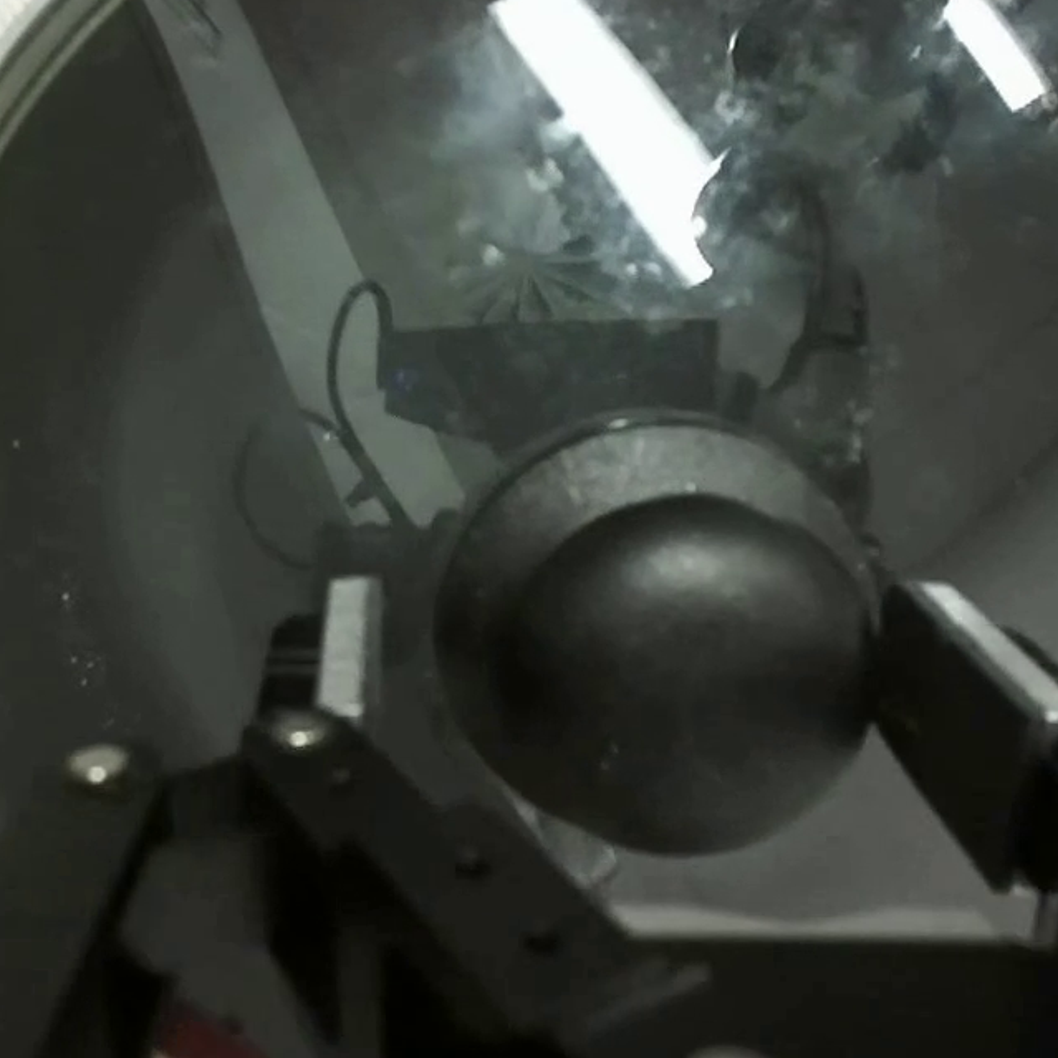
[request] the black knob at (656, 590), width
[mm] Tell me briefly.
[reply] Best guess: 56 millimetres.
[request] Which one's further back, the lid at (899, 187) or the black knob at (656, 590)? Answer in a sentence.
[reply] The lid, it's more distant.
